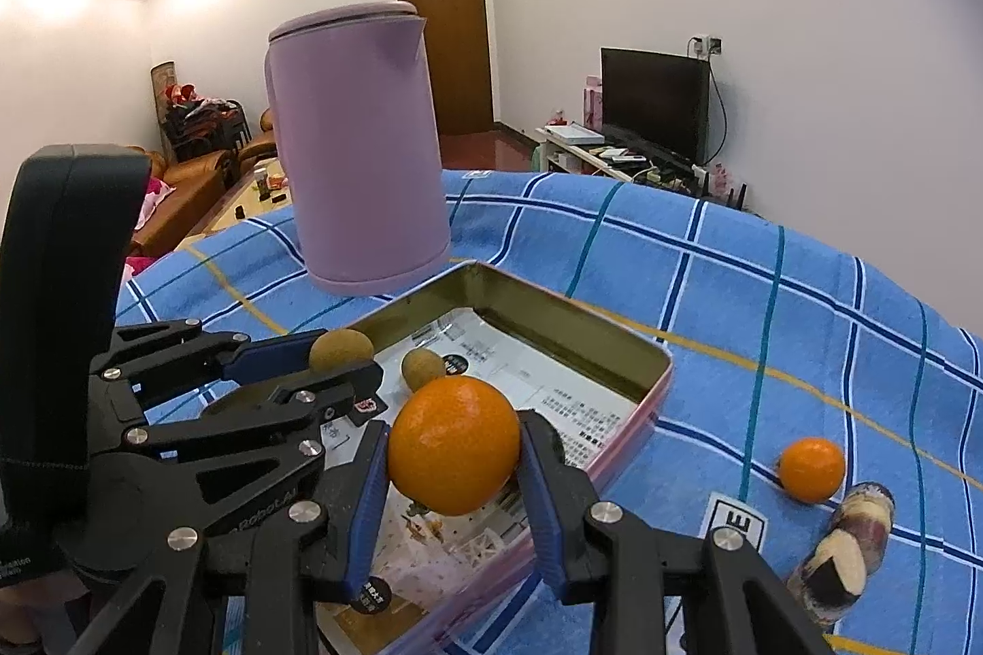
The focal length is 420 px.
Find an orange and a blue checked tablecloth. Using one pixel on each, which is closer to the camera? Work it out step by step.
Orange: at (455, 444), depth ~ 10.2 cm
Blue checked tablecloth: at (786, 332), depth ~ 23.0 cm
Depths: 10.2 < 23.0
Answer: orange
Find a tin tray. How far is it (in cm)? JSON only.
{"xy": [617, 332], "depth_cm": 20.9}
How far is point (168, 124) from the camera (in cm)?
293.1
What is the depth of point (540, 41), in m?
2.616
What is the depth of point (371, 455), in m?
0.099
